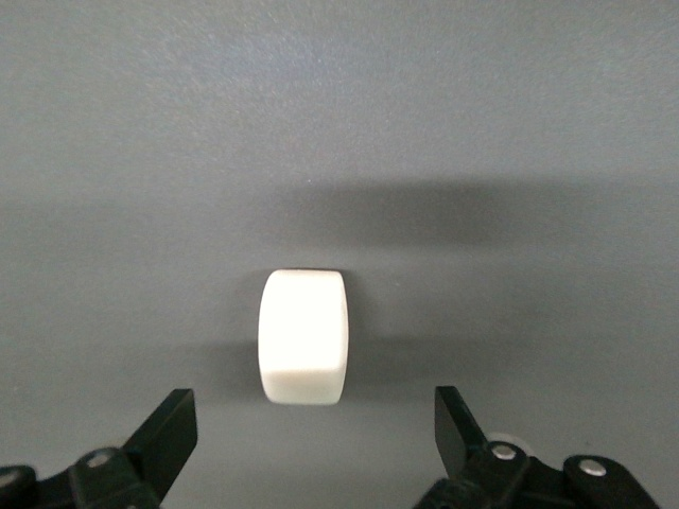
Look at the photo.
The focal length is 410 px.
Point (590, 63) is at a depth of 167 millimeters.
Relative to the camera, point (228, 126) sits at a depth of 179 millimeters.
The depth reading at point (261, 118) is 178 millimeters.
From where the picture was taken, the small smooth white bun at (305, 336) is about 168 millimeters away.
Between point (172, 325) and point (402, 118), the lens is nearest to point (402, 118).
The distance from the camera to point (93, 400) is 221 millimeters.
